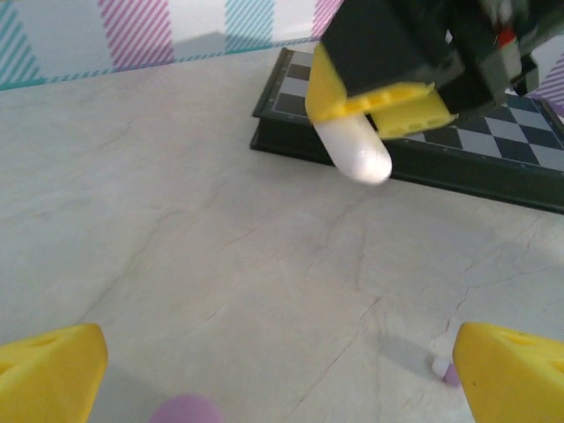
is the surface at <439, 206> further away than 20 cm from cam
yes
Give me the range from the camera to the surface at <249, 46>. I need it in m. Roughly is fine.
0.58 m
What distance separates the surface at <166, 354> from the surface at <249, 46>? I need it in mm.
517 mm
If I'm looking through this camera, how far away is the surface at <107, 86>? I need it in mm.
430 mm
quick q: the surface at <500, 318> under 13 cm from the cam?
no
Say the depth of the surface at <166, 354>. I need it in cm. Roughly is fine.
22 cm
